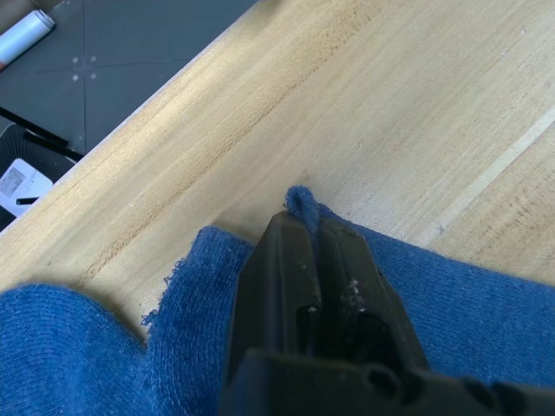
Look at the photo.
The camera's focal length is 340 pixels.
Operator: I want to know how far the spot at <350, 165> is from the camera.
Robot: 116 mm.
Operator: Where along the depth axis is the spot at <138, 288>, counting from the camera?
Robot: 114 mm.
Operator: Need depth of the spot at <323, 33> from the camera.
Robot: It's roughly 124 mm from the lens.
Operator: Distance of the spot at <515, 126> from the lens?
Robot: I'd say 113 mm.
Operator: I'd like the distance from the camera to the spot at <400, 68>.
Robot: It's 120 mm away.
